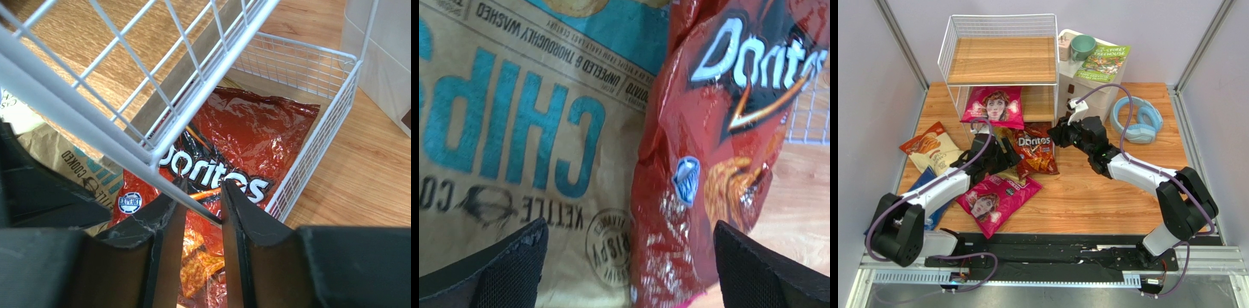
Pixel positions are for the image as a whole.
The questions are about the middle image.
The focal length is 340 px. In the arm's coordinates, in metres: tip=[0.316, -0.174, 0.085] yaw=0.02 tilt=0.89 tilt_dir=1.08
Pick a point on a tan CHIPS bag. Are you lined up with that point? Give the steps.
Tan CHIPS bag: pixel (450, 151)
Spot straight below the gripper: (597, 213)
Offset right in the picture ≈ -0.067 m
Offset up in the picture ≈ 0.034 m
Picture right, in the arm's axes = (cos(yaw), sin(yaw)) = (cos(0.02), sin(0.02)) = (1.000, 0.020)
Picture up, in the arm's axes = (-sin(yaw), cos(yaw)) = (-0.020, 1.000)
Move = offset right · picture right + offset up · picture up = -0.067 · (1.000, 0.020) + 0.034 · (-0.020, 1.000) = (-0.068, 0.033) m
New position = tip + move = (0.316, -0.174) + (-0.068, 0.033) = (0.248, -0.141) m
Length of the move = √((-0.068)² + 0.033²) = 0.076 m
Lined up (within 0.02 m)? 0.076 ≥ 0.02, so no
